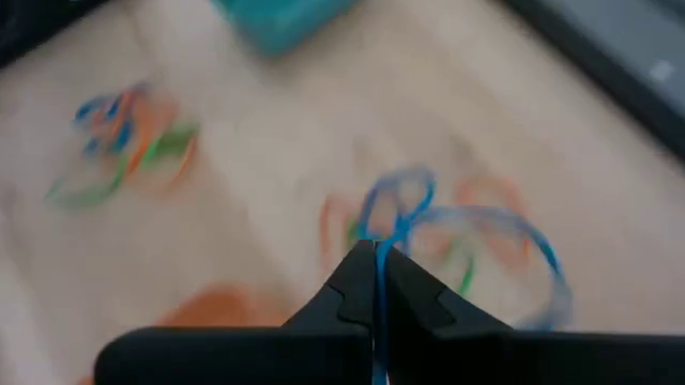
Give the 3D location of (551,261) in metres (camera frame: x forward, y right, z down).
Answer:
(0.256, 0.154, 0.049)

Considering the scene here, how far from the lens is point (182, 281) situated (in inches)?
11.35

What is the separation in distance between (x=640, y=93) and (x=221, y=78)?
36.2 cm

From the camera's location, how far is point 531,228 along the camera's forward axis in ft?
0.867

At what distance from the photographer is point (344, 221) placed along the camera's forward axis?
0.285 meters

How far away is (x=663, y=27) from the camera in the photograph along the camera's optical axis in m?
0.287

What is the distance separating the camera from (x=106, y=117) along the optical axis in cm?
34.1

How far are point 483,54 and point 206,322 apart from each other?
1.073 ft

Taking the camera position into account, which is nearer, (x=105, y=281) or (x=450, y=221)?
(x=450, y=221)

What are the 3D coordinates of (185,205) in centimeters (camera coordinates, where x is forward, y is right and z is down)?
(30.6, -13.9, 1.0)

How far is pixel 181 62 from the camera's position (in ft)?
1.140

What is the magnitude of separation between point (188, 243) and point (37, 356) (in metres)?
0.153

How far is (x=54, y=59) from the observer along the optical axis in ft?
1.211

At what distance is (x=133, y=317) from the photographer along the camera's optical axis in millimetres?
286

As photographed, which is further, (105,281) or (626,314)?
(105,281)

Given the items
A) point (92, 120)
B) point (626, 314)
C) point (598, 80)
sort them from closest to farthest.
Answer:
1. point (626, 314)
2. point (598, 80)
3. point (92, 120)

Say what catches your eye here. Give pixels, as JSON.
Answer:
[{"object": "blue rubber band", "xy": [401, 209]}]

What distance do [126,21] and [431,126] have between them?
341 millimetres
